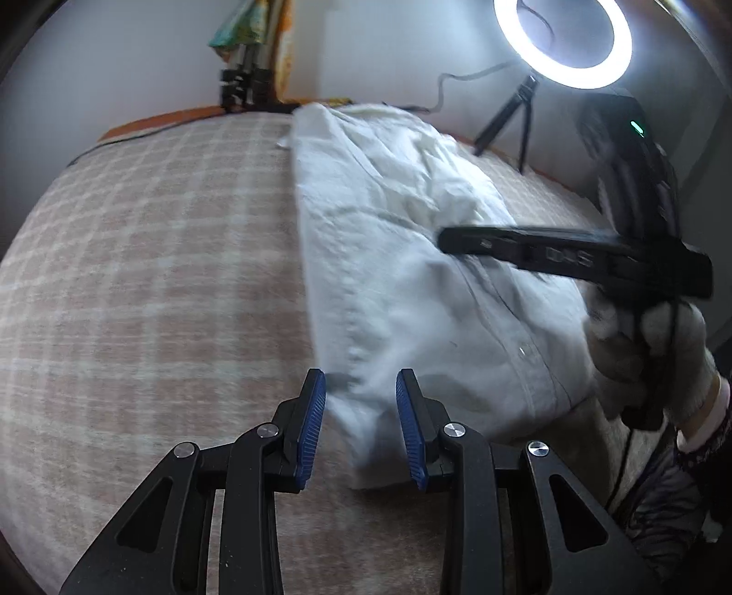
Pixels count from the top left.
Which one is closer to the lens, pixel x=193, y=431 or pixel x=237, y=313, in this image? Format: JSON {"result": "pixel x=193, y=431"}
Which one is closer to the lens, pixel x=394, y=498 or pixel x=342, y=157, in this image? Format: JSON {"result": "pixel x=394, y=498"}
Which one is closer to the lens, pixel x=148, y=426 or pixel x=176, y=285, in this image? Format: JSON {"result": "pixel x=148, y=426"}
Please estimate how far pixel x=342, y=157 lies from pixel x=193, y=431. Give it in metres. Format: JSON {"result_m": 0.257}
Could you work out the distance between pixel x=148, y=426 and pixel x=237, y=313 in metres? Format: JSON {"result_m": 0.084}
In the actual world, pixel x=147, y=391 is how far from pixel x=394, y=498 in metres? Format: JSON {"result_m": 0.140}
